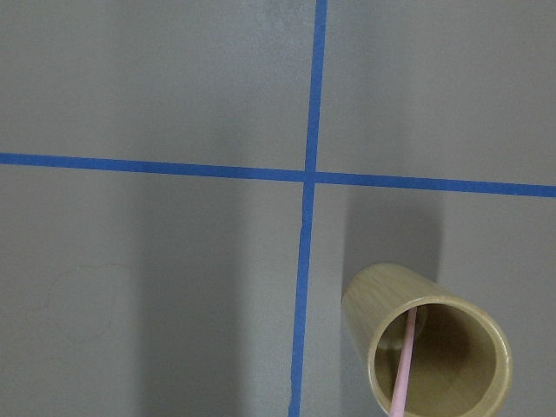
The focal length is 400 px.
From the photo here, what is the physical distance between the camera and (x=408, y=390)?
26.9cm

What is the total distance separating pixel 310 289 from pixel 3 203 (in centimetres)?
28.8

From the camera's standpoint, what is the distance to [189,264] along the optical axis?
358 mm

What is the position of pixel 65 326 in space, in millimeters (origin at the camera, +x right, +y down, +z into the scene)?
(-192, 107, 361)

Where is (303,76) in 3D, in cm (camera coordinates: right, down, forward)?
(2.2, -11.5, 35.5)

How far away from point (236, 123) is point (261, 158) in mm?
38

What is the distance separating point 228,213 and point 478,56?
259 millimetres

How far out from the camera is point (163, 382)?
0.359m

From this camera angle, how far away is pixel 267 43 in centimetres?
35.5

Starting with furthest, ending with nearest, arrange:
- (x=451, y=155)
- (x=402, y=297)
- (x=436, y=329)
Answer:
(x=451, y=155) > (x=436, y=329) > (x=402, y=297)

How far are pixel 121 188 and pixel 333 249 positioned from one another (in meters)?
0.197

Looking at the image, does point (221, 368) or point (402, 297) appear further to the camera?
point (221, 368)

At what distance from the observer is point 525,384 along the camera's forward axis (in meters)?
0.353

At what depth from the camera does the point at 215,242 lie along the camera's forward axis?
1.172ft

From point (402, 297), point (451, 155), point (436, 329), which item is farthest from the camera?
point (451, 155)

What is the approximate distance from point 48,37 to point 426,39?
33.6 cm

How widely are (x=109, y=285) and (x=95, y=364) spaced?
72mm

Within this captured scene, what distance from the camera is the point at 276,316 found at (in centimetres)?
35.7

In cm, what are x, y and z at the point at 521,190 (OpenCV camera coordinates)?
(21.2, -1.4, 35.1)

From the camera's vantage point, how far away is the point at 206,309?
358mm

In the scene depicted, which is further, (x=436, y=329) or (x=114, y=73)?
(x=114, y=73)

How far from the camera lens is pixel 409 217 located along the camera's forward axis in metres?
0.353
